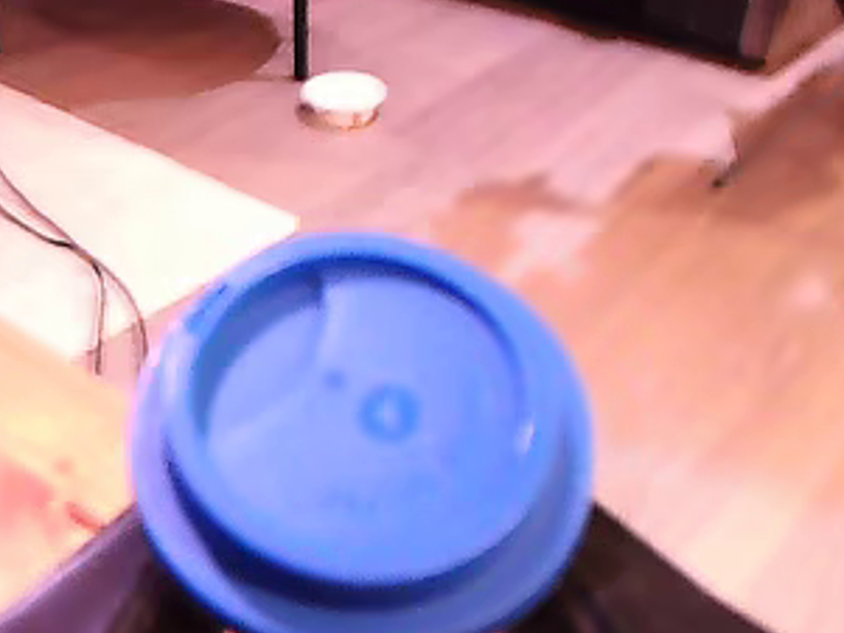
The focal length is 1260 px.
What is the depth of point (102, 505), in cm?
35.3
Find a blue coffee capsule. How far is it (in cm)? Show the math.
Location: (363, 435)
Endpoints: (130, 446), (590, 446)
Apparent size = 590 - 130 = 460 px
True size ≈ 3.6 cm
Distance = focal length × true size / apparent size = 1260 × 3.6 / 460 = 9.9 cm
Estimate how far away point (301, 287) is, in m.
0.106
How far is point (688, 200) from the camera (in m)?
1.908
